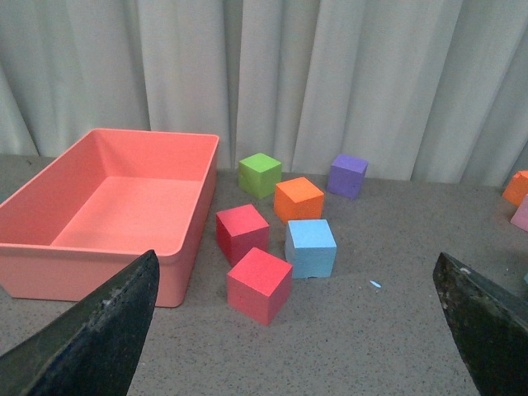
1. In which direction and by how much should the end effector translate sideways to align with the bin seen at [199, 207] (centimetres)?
9.8 centimetres left
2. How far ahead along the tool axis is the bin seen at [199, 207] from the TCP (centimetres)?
32.1 centimetres
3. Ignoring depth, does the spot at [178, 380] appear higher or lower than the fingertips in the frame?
lower
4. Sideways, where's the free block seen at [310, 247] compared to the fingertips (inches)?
2.2 inches right
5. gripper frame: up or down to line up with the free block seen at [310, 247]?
down
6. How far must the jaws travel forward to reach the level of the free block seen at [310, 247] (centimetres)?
27.6 centimetres
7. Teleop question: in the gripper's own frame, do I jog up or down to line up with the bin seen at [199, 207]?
down
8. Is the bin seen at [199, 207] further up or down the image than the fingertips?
up
